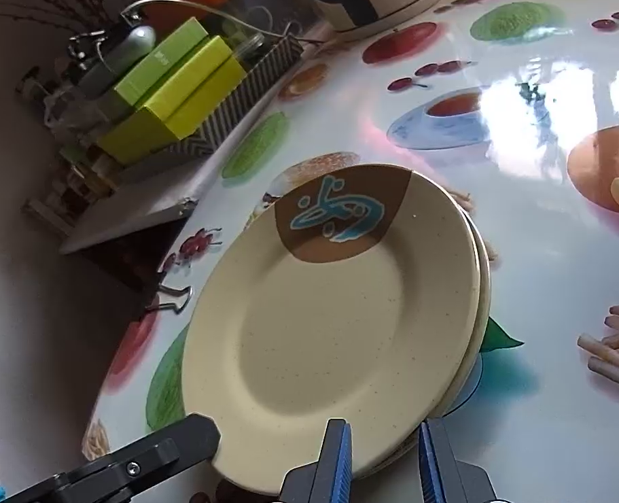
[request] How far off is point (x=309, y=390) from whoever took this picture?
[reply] Point (x=309, y=390) sits about 156 mm away.
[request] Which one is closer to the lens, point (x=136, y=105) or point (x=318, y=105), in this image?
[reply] Point (x=318, y=105) is in front.
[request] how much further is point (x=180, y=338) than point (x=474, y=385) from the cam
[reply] About 146 mm.
